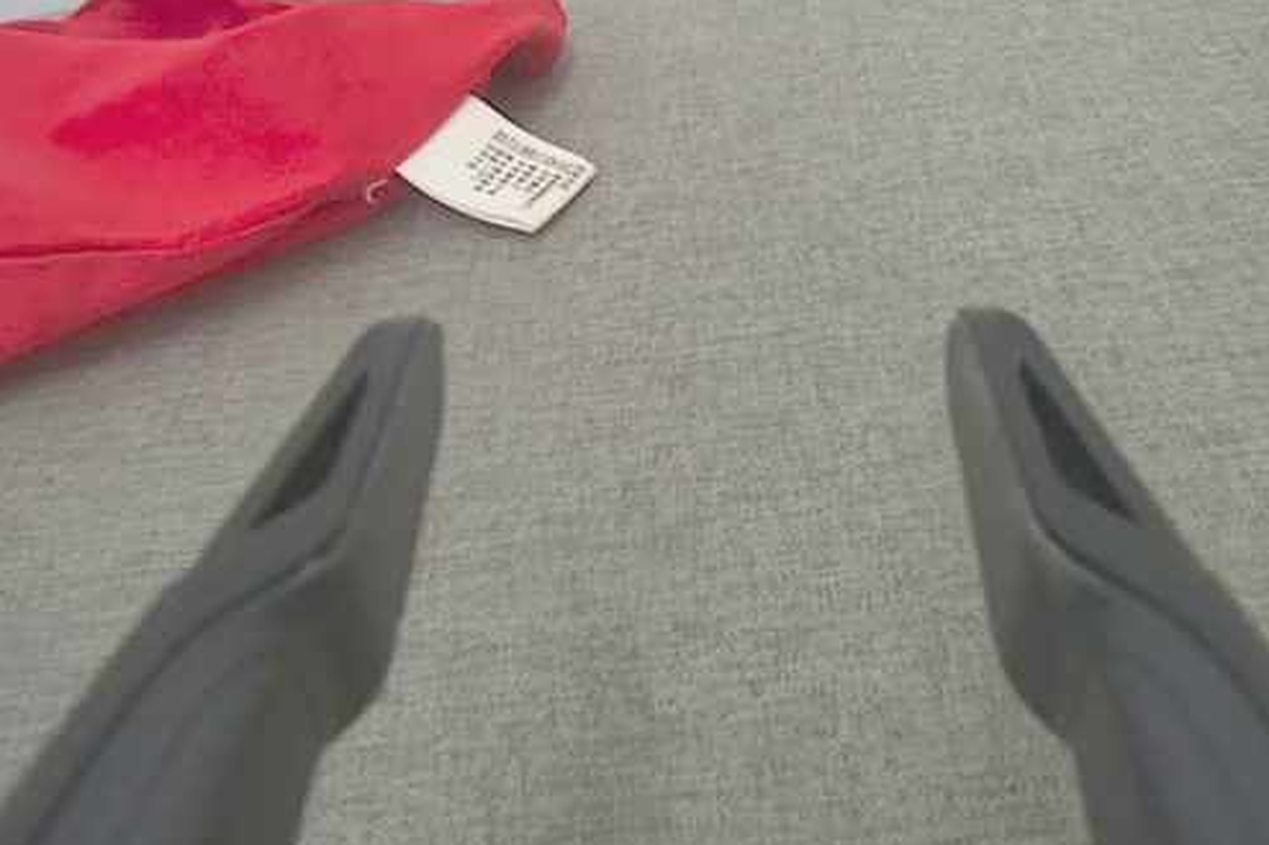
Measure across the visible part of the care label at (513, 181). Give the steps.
Real size ≈ 3.2 cm
Edges: (432, 136), (562, 209)
Size in pixels = √((562 - 432)² + (209 - 136)²) = 149 px
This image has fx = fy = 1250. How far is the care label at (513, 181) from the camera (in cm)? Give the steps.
Depth = focal length · real size / size in pixels = 1250 · 3.2 / 149 = 26.8 cm
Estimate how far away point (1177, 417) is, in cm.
19.0
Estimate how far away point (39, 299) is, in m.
0.230
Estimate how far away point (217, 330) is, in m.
0.241
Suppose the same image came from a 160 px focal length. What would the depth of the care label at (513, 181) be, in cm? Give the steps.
Depth = focal length · real size / size in pixels = 160 · 3.2 / 149 = 3.4 cm
